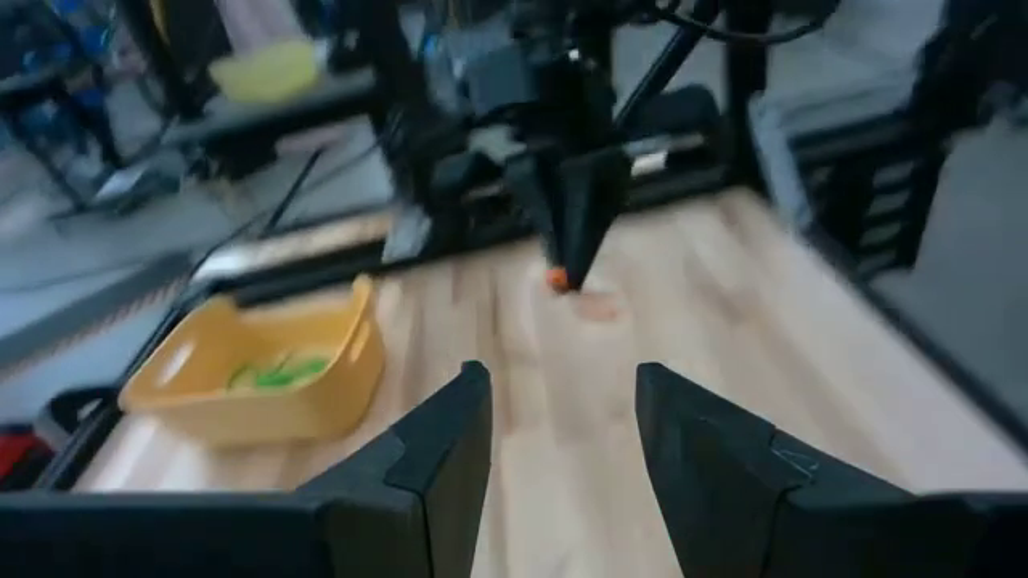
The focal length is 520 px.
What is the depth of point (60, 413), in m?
0.533
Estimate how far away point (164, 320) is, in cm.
64.9
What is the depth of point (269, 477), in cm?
43.1
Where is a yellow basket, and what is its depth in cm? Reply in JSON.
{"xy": [251, 408], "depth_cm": 41.0}
